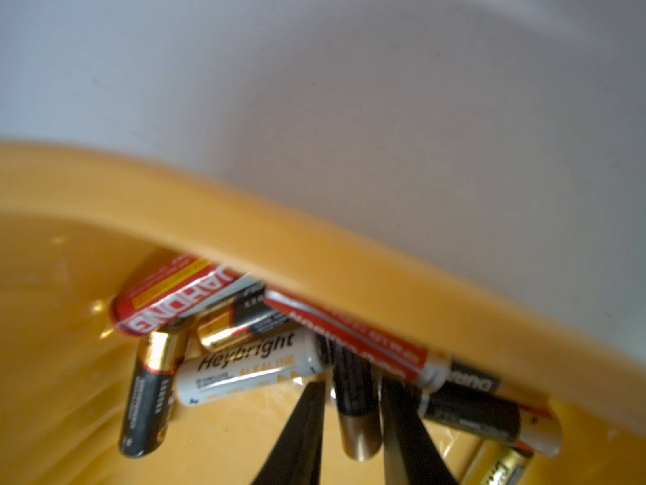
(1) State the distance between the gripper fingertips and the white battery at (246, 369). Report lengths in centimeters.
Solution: 3.7cm
